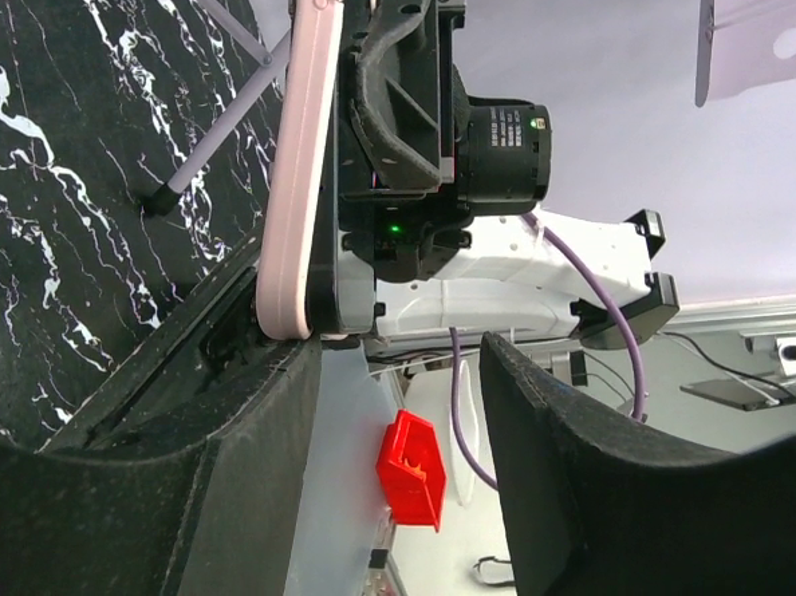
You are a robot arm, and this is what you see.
Straight-line range from the fingertips to the case seen at (300, 154): 5.8 cm.
